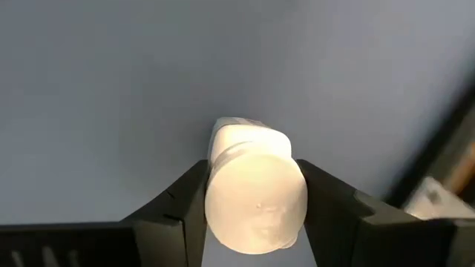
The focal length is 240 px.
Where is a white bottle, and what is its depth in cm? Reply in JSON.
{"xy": [256, 192], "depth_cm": 8.5}
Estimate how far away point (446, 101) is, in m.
0.20
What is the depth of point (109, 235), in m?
0.03
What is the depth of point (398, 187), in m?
0.20
